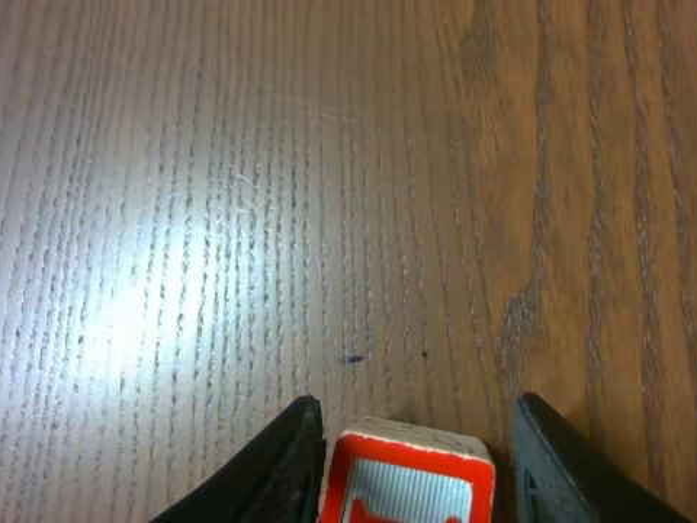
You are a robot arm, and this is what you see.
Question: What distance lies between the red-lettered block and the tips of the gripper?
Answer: That's about 0.8 centimetres.

